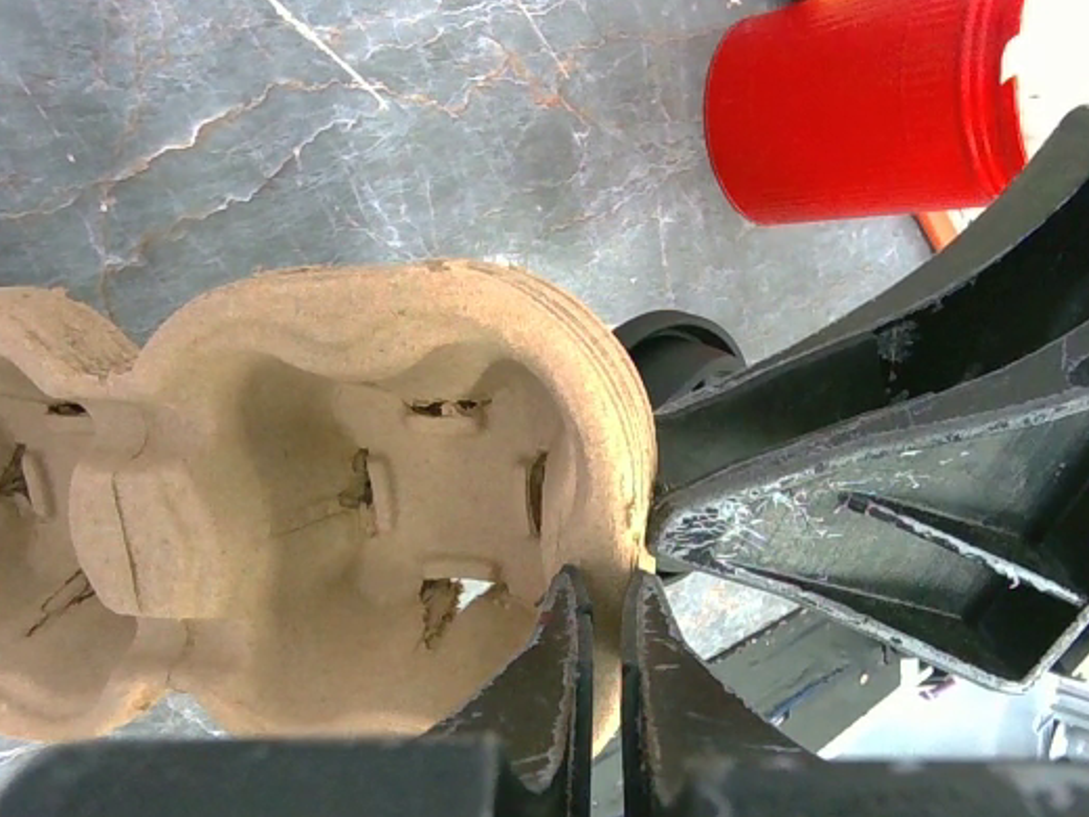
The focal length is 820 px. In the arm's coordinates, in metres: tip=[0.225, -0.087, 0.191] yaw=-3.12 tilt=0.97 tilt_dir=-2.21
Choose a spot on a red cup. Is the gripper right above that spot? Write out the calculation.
Red cup: pixel (857, 101)
Going straight down, the gripper lands at: (463, 536)
Gap right in the image ≈ 0.230 m
Gap up in the image ≈ 0.145 m
Image right, in the arm's axes = (cos(yaw), sin(yaw)) = (cos(-3.12), sin(-3.12)) = (-1.000, -0.022)
Image up, in the arm's axes = (-sin(yaw), cos(yaw)) = (0.022, -1.000)
Move = gap right · image right + gap up · image up = 0.230 · (-1.000, -0.022) + 0.145 · (0.022, -1.000) = (-0.227, -0.150) m
New position = tip + move = (0.225, -0.087) + (-0.227, -0.150) = (-0.002, -0.237) m
Distance to move = √((-0.227)² + (-0.150)²) = 0.272 m
Lined up (within 0.02 m)? 0.272 ≥ 0.02, so no
